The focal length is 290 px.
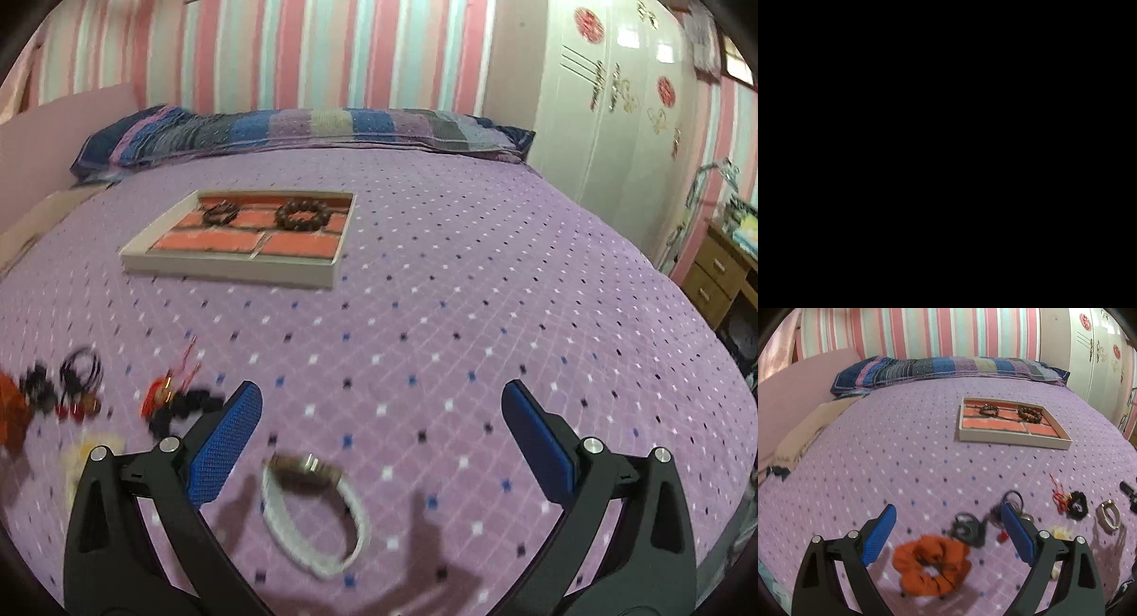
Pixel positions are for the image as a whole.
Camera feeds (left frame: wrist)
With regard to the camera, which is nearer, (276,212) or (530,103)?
(276,212)

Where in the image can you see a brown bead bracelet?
[304, 215]

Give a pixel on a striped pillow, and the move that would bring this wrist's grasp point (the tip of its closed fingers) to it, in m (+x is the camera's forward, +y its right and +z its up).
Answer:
[294, 126], offset (0.821, -0.325, 0.711)

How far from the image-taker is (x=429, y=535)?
135 mm

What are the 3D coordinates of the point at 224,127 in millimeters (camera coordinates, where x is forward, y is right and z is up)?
(915, -622, 708)

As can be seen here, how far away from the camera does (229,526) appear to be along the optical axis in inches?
4.93

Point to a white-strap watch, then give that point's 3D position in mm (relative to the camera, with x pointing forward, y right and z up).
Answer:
[315, 512], at (144, -39, -130)

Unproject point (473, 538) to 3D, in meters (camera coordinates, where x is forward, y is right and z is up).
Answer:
(0.130, 0.059, -0.147)

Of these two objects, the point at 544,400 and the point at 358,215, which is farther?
the point at 358,215

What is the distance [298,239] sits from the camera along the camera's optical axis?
0.409 m

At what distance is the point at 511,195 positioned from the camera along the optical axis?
69.2cm

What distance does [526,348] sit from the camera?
10.47 inches

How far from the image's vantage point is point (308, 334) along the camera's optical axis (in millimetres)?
265

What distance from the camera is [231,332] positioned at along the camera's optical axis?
0.256 metres

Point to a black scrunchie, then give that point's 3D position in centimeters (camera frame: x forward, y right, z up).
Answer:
[182,410], at (17.2, -14.5, -8.1)

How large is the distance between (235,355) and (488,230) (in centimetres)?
44.4

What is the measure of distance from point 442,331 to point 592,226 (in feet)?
2.173

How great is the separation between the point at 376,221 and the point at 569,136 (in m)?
1.292

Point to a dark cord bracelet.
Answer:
[219, 212]

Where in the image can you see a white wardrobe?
(607, 95)

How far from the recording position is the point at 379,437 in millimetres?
190

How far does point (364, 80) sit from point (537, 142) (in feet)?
3.318

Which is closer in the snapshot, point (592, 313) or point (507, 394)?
point (507, 394)
